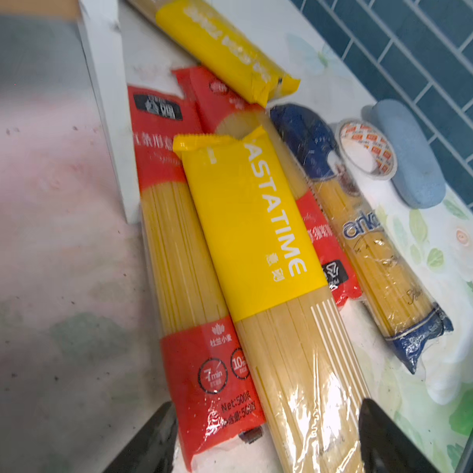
how far is the blue-ended bag at (381,245) off the gripper centerline, left or right?
[a] right 114 mm
[b] left 114 mm
a
How far across, left or right, is the PASTATIME bag at (257,229) from the jaws?
left 8 mm
how far to strafe and how far to raise or lower to aim at the tape roll at (369,148)
[a] left 138 mm / up 44 mm
[b] left 138 mm / down 44 mm
[c] right 138 mm / up 44 mm
[d] right 138 mm / down 44 mm
c
